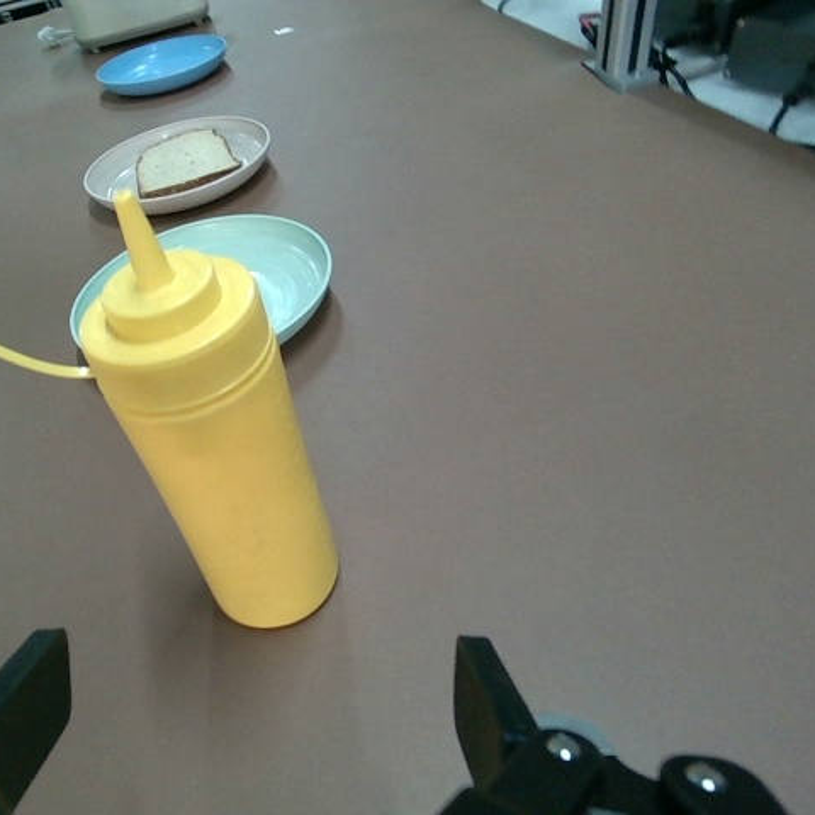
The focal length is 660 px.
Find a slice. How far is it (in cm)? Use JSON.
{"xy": [189, 160], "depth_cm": 68.9}
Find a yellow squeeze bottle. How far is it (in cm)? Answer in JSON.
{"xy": [177, 335], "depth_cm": 19.7}
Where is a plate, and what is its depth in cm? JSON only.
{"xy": [286, 255], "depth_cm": 52.5}
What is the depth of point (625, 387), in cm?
37.4
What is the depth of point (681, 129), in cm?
58.4
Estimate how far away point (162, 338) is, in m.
0.196
